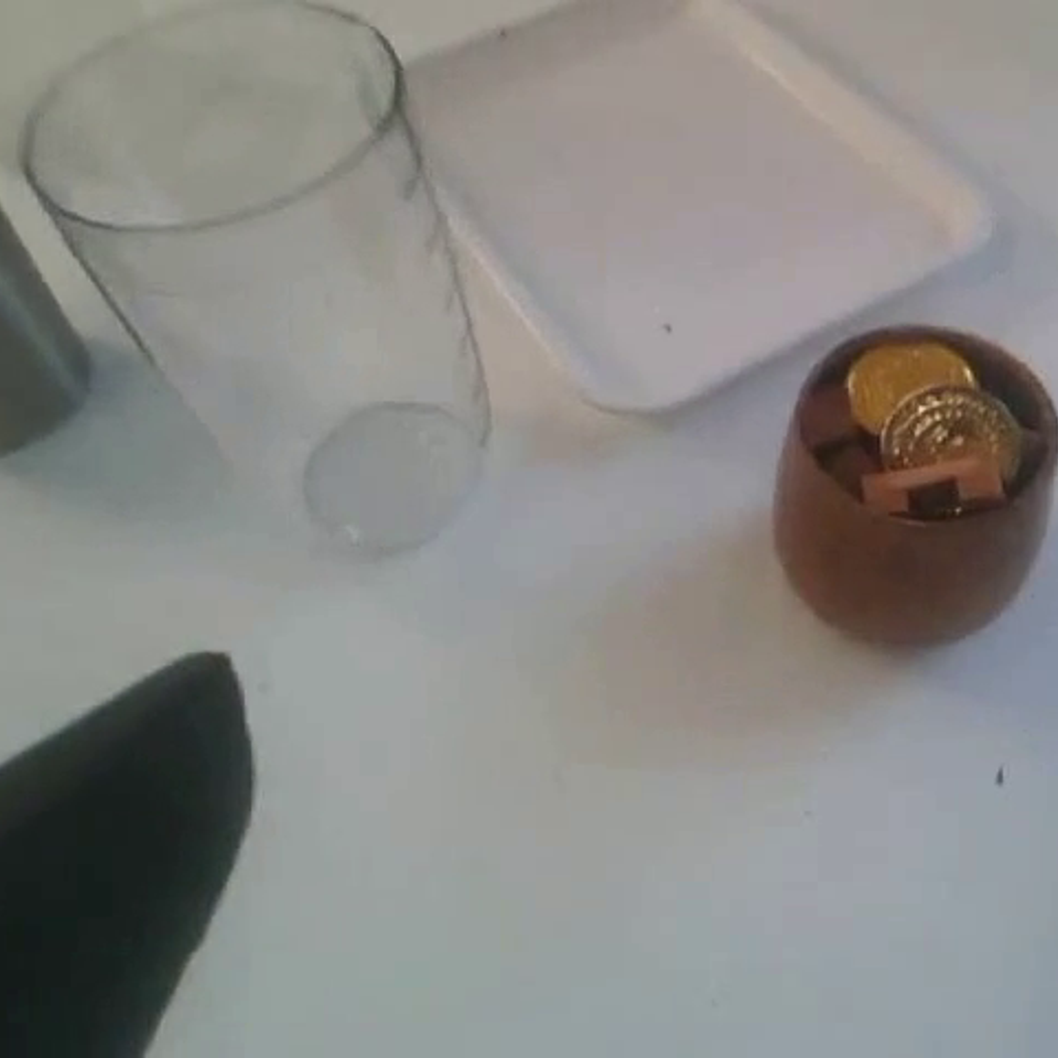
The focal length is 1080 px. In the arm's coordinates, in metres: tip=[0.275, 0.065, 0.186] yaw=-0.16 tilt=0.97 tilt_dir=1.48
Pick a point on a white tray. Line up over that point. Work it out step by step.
White tray: at (677, 199)
Going straight down, the gripper lands at: (740, 1036)
Error right in the picture ≈ -0.015 m
Error up in the picture ≈ 0.306 m
Picture right, in the arm's axes = (cos(yaw), sin(yaw)) = (cos(-0.16), sin(-0.16)) = (0.987, -0.159)
Picture up, in the arm's axes = (-sin(yaw), cos(yaw)) = (0.159, 0.987)
Move = error right · picture right + error up · picture up = -0.015 · (0.987, -0.159) + 0.306 · (0.159, 0.987) = (0.034, 0.304) m
Goal = tip + move = (0.275, 0.065) + (0.034, 0.304) = (0.309, 0.369) m
Distance to move = √(0.034² + 0.304²) = 0.306 m
Lined up before the move (within 0.02 m)? 0.306 ≥ 0.02, so no
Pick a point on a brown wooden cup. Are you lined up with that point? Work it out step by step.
Brown wooden cup: at (920, 492)
Going straight down, the gripper lands at: (740, 1036)
Error right in the picture ≈ 0.050 m
Error up in the picture ≈ 0.108 m
Picture right, in the arm's axes = (cos(yaw), sin(yaw)) = (cos(-0.16), sin(-0.16)) = (0.987, -0.159)
Picture up, in the arm's axes = (-sin(yaw), cos(yaw)) = (0.159, 0.987)
Move = error right · picture right + error up · picture up = 0.050 · (0.987, -0.159) + 0.108 · (0.159, 0.987) = (0.067, 0.099) m
Goal = tip + move = (0.275, 0.065) + (0.067, 0.099) = (0.342, 0.164) m
Distance to move = √(0.067² + 0.099²) = 0.120 m
Lined up (within 0.02 m)? 0.120 ≥ 0.02, so no
